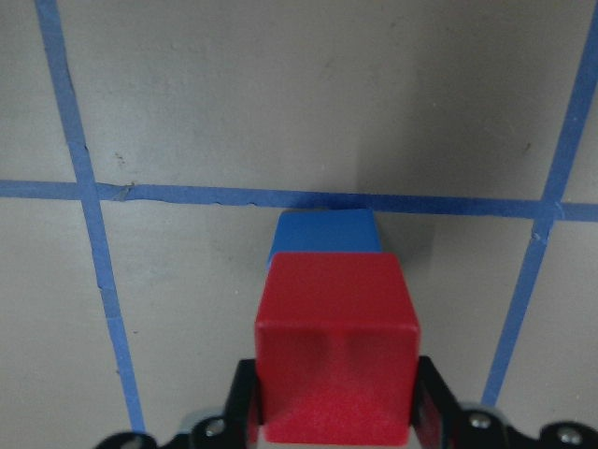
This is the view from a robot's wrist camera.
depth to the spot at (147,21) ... 19 centimeters
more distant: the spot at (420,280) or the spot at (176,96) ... the spot at (420,280)
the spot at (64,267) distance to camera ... 25 centimeters
